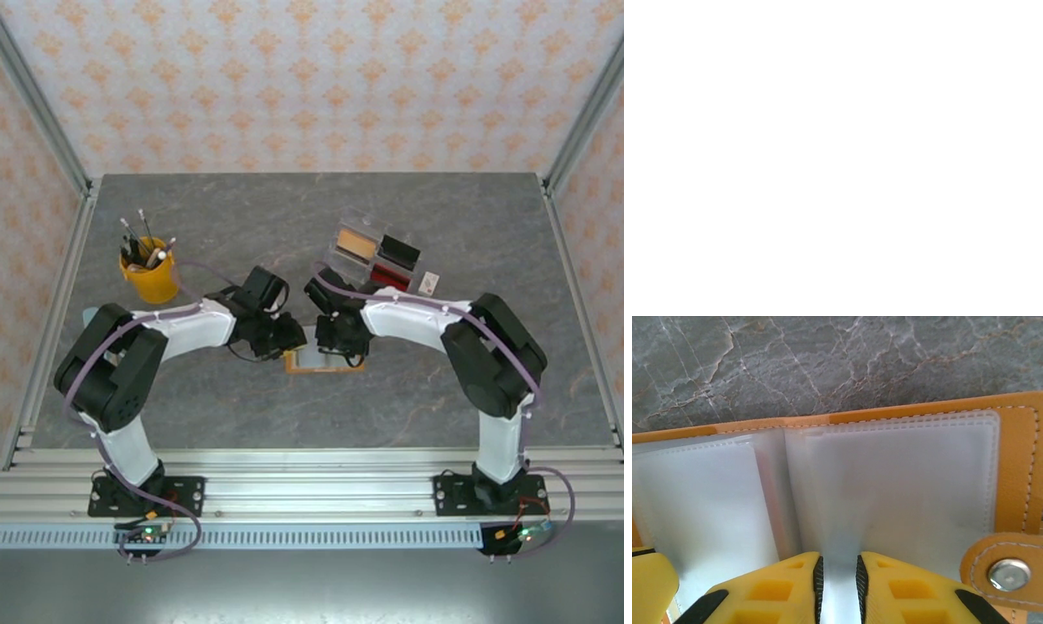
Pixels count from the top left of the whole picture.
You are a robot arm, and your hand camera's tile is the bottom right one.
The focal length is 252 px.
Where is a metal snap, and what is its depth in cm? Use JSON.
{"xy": [1007, 573], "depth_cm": 7.2}
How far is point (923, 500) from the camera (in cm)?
8.0
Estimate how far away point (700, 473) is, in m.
0.085
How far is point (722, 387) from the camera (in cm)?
8.8
